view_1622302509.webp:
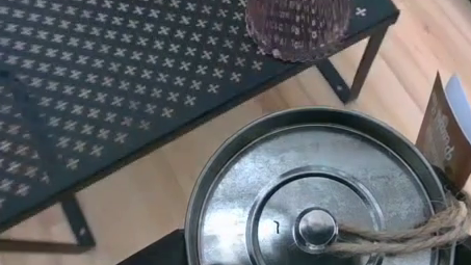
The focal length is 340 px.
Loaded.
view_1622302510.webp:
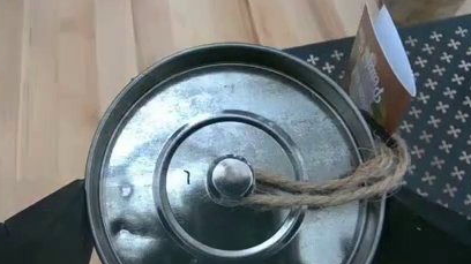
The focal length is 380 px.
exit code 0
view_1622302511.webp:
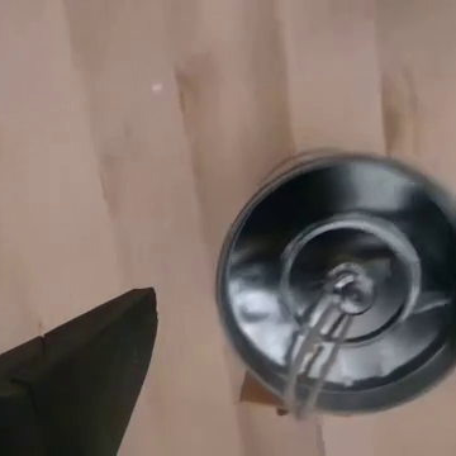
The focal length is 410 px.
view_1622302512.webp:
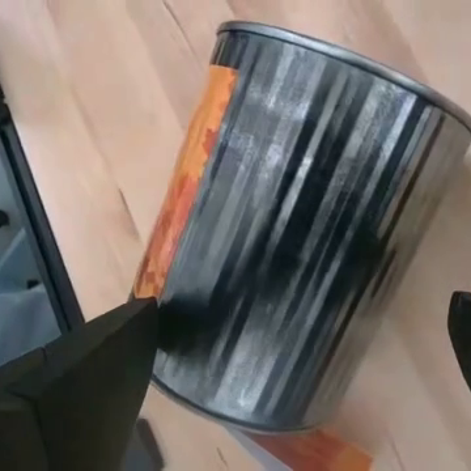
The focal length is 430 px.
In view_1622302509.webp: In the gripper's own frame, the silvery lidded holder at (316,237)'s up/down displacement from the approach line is 0.8 centimetres up.
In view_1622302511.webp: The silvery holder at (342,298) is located 1.3 centimetres from the end effector's fingertips.
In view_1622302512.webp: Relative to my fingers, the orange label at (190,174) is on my left.
